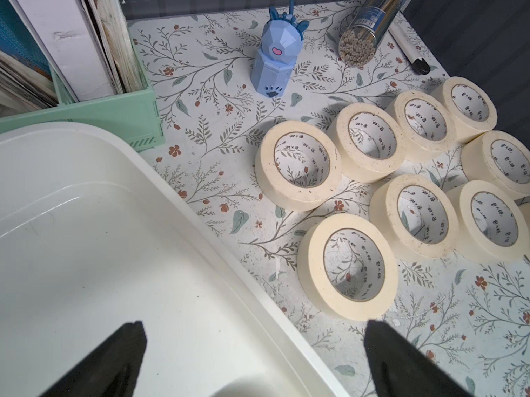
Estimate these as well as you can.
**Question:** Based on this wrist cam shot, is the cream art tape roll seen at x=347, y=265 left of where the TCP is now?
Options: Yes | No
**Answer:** No

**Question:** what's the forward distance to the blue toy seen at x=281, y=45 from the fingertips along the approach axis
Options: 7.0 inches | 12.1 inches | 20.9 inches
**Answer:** 12.1 inches

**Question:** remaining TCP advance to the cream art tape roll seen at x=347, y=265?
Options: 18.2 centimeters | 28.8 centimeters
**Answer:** 18.2 centimeters

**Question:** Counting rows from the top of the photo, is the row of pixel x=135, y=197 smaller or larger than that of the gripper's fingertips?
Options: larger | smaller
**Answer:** smaller

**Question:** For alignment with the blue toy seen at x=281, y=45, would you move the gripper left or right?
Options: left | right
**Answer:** right

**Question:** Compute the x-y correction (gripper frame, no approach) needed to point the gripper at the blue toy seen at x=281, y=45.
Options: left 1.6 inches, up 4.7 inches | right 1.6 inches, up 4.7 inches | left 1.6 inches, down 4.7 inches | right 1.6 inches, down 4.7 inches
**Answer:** right 1.6 inches, up 4.7 inches

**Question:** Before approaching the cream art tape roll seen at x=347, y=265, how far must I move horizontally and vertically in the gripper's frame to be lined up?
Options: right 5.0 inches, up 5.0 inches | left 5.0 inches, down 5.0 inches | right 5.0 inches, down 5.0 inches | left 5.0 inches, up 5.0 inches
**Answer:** right 5.0 inches, down 5.0 inches

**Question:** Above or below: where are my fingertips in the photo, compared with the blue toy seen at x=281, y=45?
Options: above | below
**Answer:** below

